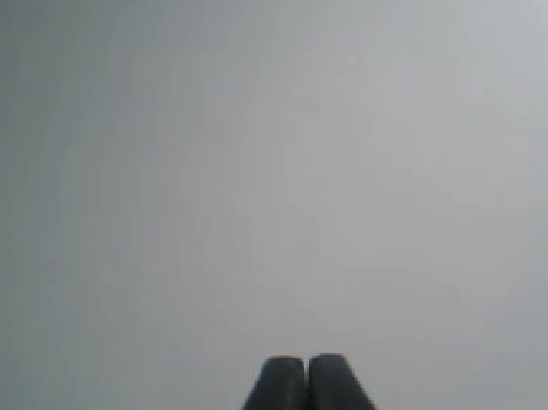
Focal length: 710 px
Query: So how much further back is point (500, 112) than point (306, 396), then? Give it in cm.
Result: About 21.7 centimetres.
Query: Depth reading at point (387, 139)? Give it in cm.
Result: About 32.0 centimetres.
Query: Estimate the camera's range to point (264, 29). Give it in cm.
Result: About 34.9 centimetres.
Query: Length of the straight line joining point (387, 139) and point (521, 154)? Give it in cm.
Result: About 5.8 centimetres.
